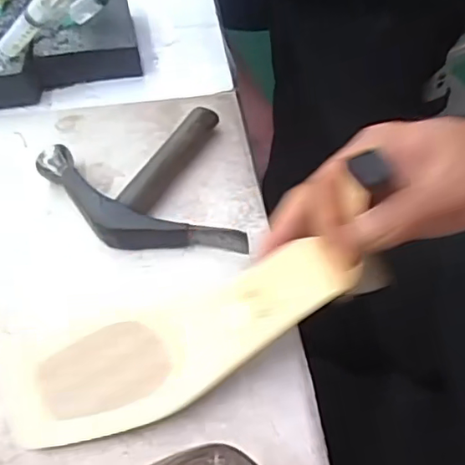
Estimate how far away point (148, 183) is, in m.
0.40
